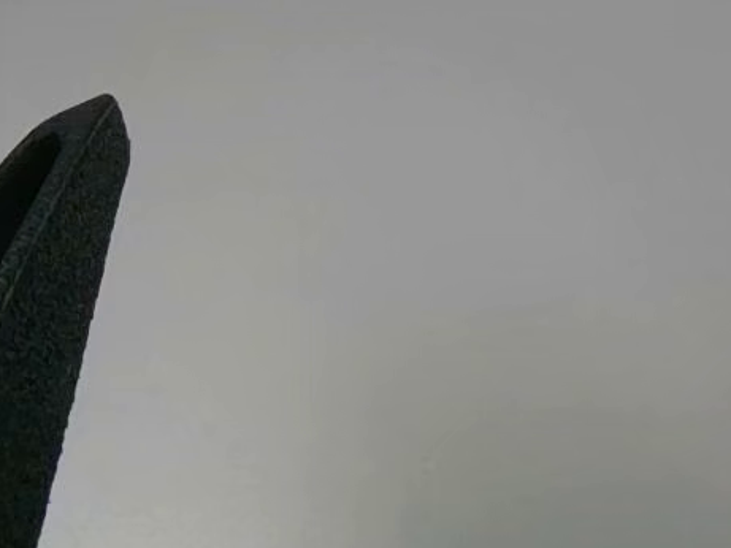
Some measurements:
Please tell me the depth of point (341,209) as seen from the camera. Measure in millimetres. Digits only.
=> 297
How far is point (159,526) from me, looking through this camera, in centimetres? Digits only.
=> 23.8
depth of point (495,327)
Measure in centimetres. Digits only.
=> 26.4
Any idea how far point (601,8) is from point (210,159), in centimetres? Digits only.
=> 14.9
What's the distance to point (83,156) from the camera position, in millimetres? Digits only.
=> 108
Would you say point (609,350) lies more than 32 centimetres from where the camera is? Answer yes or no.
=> No.
